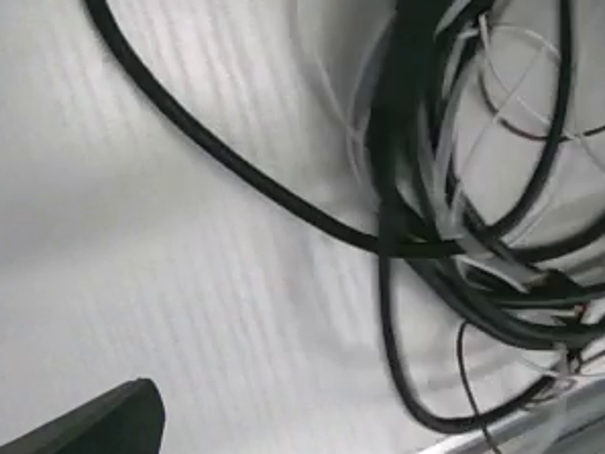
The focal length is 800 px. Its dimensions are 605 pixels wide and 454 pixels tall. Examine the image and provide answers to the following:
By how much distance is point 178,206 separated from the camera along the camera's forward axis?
0.789ft

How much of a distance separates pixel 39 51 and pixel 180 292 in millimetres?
76

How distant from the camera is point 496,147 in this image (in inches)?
10.72

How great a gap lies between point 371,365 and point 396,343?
1.3 centimetres

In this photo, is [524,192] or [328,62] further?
[524,192]

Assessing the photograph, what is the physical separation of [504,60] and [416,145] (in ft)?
0.171

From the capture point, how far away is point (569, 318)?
0.288 metres

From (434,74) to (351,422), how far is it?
12.0cm

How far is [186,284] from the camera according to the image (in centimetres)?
24.5

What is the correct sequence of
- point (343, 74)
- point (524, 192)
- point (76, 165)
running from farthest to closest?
point (524, 192), point (343, 74), point (76, 165)

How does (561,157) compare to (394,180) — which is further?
(561,157)

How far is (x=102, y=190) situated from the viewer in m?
0.233

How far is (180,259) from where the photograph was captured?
9.59 inches

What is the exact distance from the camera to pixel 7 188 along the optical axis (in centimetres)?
22.5

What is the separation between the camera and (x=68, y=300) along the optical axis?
0.235 m

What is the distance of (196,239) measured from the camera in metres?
0.244

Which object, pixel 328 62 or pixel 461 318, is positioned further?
pixel 461 318

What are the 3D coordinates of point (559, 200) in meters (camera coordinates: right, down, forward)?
(0.093, -0.010, 0.285)

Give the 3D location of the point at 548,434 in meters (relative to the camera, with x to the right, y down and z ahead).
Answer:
(0.100, 0.084, 0.311)

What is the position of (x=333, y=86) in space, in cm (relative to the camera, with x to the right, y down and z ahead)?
(1.0, -4.2, 24.9)

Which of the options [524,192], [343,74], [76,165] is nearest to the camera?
[76,165]

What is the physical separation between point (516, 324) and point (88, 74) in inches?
6.19
